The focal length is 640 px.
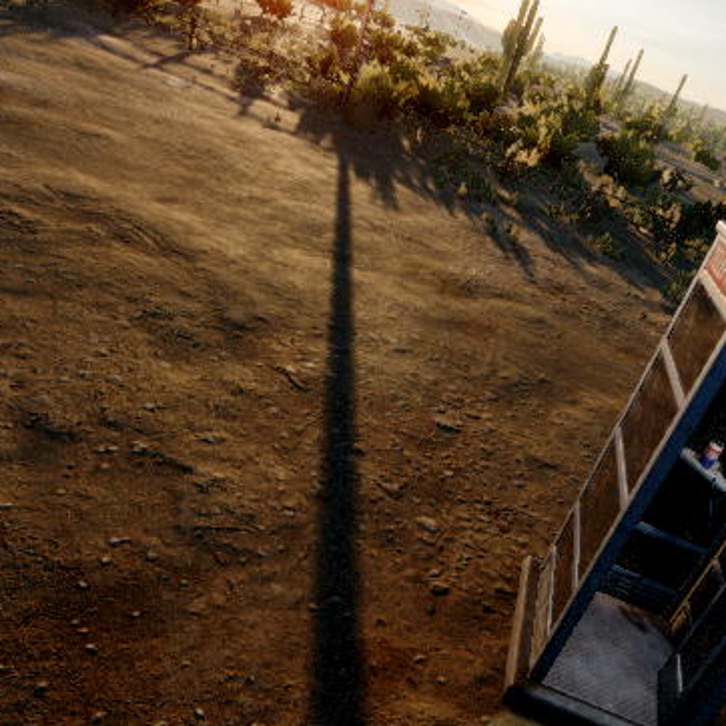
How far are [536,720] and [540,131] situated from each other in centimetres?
2245

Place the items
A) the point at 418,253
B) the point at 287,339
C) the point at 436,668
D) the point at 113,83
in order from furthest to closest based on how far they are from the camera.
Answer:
the point at 113,83 > the point at 418,253 > the point at 287,339 > the point at 436,668

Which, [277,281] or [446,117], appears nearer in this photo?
[277,281]

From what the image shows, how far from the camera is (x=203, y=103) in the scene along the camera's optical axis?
1473cm

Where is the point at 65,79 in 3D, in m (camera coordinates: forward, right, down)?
(12.63, -5.19, -5.04)

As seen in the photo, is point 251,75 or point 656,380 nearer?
point 656,380

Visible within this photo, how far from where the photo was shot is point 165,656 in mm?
3333

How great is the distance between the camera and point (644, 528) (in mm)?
3930

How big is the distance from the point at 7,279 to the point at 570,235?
1203 centimetres

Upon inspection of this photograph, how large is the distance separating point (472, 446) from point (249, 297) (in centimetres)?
294

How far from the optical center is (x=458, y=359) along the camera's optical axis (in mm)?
7272

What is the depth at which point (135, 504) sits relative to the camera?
420cm

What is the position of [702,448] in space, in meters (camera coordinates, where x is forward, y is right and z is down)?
(3.63, 2.07, 0.52)

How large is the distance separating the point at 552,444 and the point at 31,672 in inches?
181

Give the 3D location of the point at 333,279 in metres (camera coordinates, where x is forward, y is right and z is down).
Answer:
(8.24, -0.30, -1.03)

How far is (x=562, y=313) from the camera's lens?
986cm

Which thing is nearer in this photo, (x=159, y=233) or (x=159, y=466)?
(x=159, y=466)

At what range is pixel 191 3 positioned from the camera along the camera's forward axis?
2912 cm

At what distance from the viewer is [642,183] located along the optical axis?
25.2 m

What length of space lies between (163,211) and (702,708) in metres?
7.77

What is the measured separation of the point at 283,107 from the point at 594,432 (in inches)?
539

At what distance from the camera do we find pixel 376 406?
5.92 metres

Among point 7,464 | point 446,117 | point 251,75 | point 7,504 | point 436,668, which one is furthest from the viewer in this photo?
point 446,117
